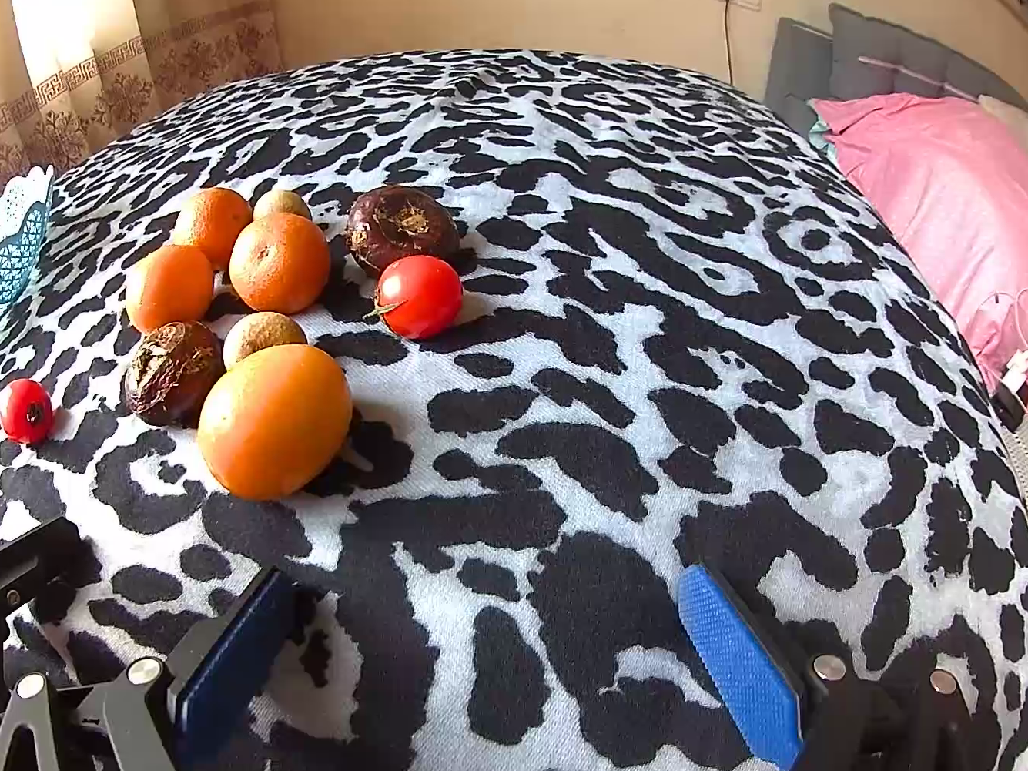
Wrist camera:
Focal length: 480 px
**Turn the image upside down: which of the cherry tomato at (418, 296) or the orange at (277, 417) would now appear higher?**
The orange.

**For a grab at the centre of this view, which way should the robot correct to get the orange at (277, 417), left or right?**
Left.

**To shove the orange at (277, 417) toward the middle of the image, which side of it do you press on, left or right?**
Left.

